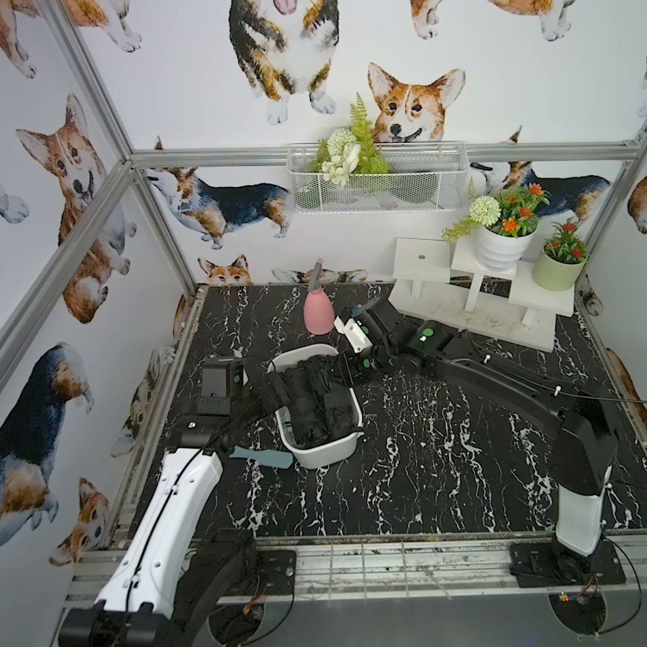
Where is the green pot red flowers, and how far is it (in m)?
(558, 263), 0.942 m
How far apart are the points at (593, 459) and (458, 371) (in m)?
0.188
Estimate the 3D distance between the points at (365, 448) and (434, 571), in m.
0.273
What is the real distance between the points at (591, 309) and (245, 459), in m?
1.055
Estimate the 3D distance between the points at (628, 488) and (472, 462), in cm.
32.8
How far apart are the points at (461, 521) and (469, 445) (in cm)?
16.4
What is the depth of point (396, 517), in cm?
81.6
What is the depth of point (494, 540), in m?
0.795
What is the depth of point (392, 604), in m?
0.747
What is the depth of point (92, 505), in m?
0.812
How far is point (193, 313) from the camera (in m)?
1.208
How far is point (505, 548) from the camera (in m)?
0.792
